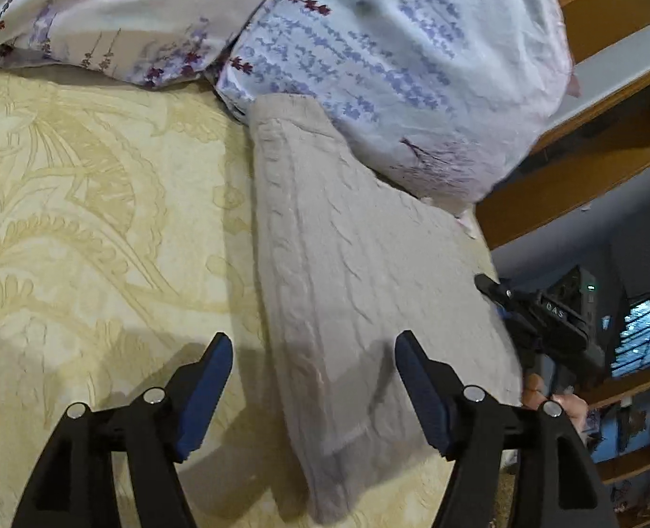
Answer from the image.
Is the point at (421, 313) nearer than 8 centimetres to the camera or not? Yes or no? no
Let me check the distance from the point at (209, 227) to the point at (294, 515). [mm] 162 millimetres
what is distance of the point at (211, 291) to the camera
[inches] 5.3 inches
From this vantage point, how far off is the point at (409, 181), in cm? 29.7 centimetres
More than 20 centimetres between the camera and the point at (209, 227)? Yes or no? no
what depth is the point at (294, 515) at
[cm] 10.9 centimetres
